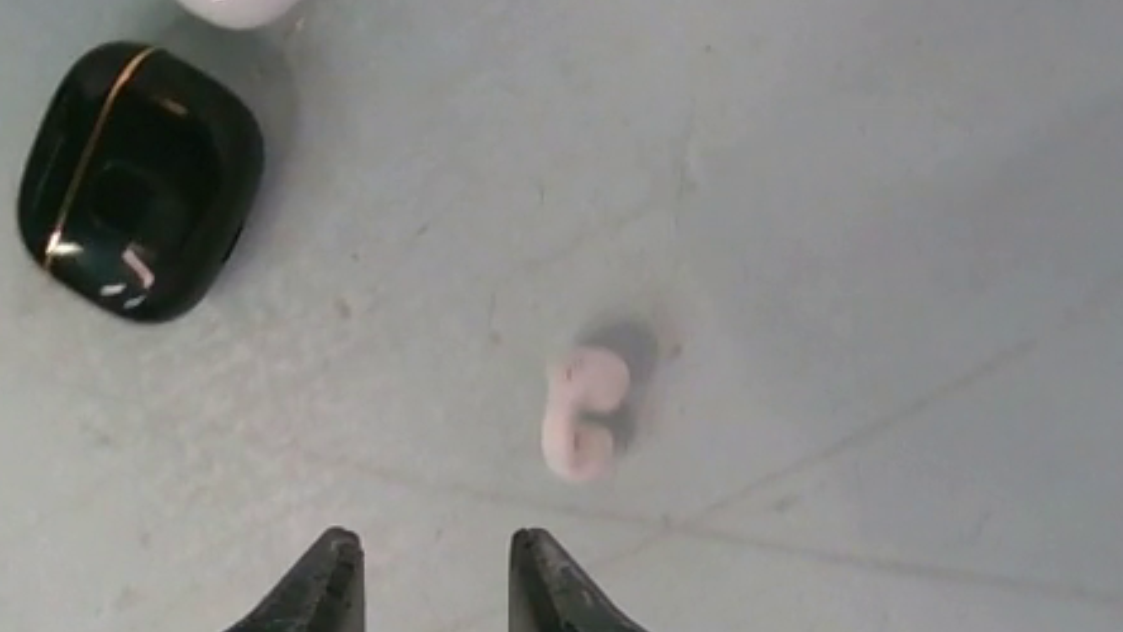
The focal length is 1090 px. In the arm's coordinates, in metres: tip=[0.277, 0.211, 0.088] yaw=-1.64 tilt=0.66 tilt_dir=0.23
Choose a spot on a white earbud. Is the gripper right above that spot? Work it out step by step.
White earbud: at (588, 380)
Spot straight below the gripper: (526, 402)
Gap right in the picture ≈ 0.014 m
Gap up in the picture ≈ 0.006 m
Picture right, in the arm's axes = (cos(yaw), sin(yaw)) = (cos(-1.64), sin(-1.64)) = (-0.069, -0.998)
Picture up, in the arm's axes = (-sin(yaw), cos(yaw)) = (0.998, -0.069)
Move = gap right × picture right + gap up × picture up = 0.014 × (-0.069, -0.998) + 0.006 × (0.998, -0.069) = (0.005, -0.014) m
Goal = tip + move = (0.277, 0.211) + (0.005, -0.014) = (0.282, 0.197) m
Length of the move = √(0.005² + (-0.014)²) = 0.015 m
Lined up (within 0.02 m)? 0.015 < 0.02, so yes
